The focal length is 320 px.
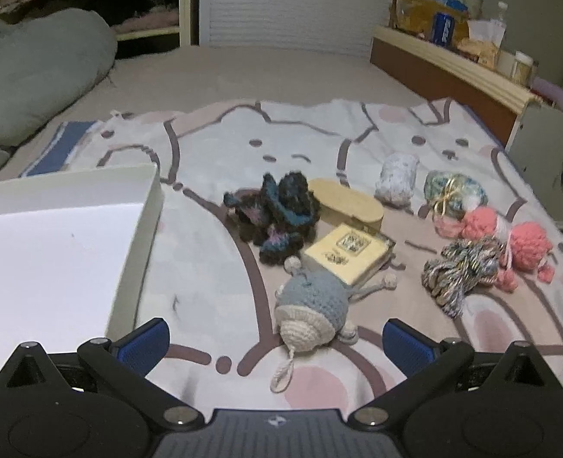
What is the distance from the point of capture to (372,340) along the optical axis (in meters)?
0.230

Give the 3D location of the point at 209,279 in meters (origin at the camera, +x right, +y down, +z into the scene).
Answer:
(-0.062, 0.043, 0.271)

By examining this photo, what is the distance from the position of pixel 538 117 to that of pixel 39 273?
72.1 centimetres

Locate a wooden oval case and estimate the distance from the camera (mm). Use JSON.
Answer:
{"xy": [348, 201], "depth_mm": 331}

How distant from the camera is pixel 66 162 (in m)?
0.385

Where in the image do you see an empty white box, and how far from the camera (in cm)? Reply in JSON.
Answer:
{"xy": [30, 259], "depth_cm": 26.1}

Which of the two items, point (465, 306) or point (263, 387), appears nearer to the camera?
point (263, 387)

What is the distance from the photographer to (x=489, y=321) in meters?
0.241

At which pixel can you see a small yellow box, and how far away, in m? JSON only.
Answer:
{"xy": [346, 253], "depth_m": 0.269}

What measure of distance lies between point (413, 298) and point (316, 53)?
97.9 centimetres

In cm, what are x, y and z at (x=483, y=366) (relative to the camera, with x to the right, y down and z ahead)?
(6.2, 4.1, 7.8)

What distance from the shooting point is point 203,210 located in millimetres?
338

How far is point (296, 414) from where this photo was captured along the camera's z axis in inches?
2.34

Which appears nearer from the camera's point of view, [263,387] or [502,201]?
[263,387]

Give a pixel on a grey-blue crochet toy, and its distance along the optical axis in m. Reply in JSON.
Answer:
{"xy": [311, 302], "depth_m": 0.209}

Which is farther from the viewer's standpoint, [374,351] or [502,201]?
[502,201]

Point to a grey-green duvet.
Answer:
(4, 77)

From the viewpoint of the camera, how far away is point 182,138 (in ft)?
1.498

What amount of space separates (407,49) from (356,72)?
0.551ft

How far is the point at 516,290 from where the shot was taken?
0.872 feet

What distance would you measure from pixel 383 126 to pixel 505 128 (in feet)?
0.731

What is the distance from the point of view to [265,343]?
22.8 centimetres

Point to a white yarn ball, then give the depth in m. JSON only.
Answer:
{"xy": [395, 179], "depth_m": 0.348}
